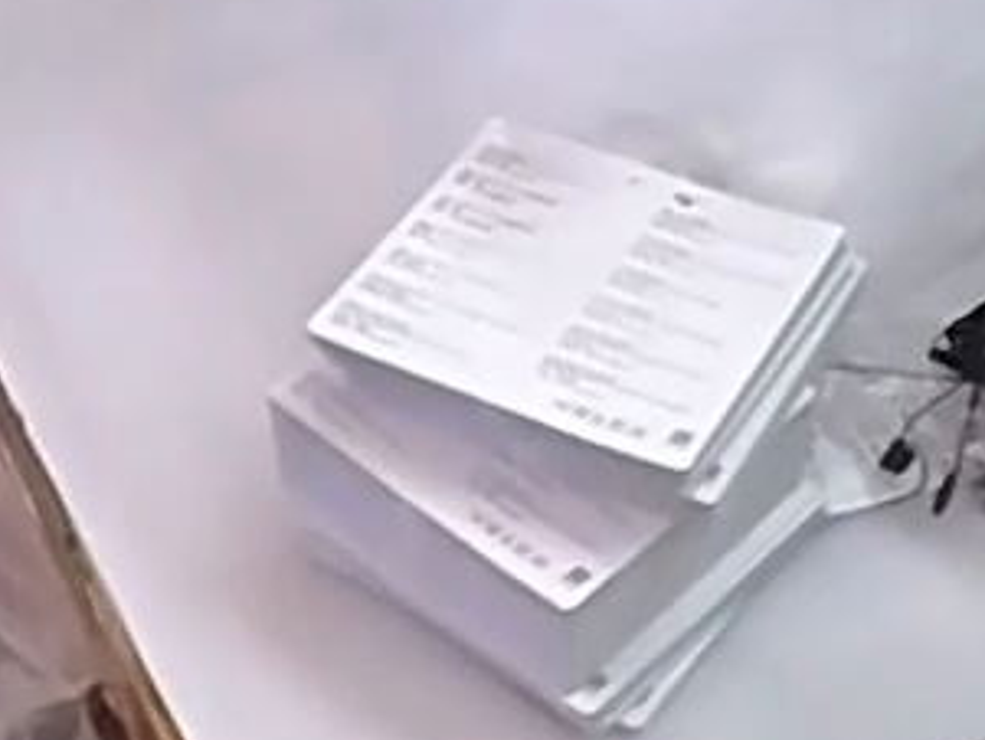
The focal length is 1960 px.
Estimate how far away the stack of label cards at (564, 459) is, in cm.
47.7
